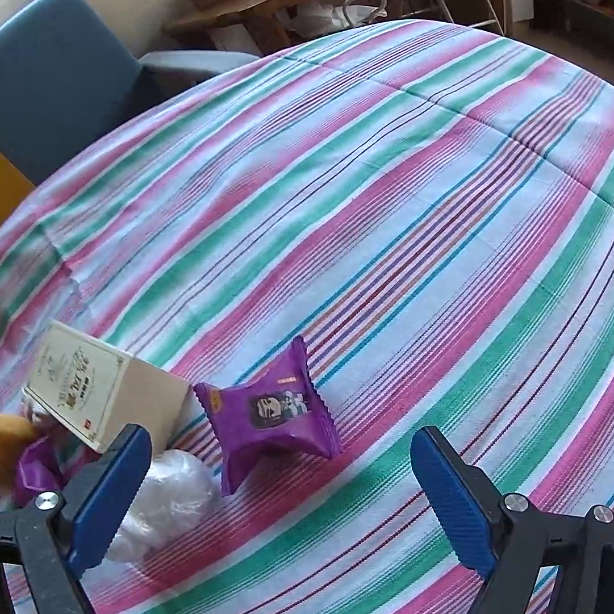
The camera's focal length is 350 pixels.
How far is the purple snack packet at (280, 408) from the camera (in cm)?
15.4
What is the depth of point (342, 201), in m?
0.209
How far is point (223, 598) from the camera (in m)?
0.138
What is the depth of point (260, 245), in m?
0.219
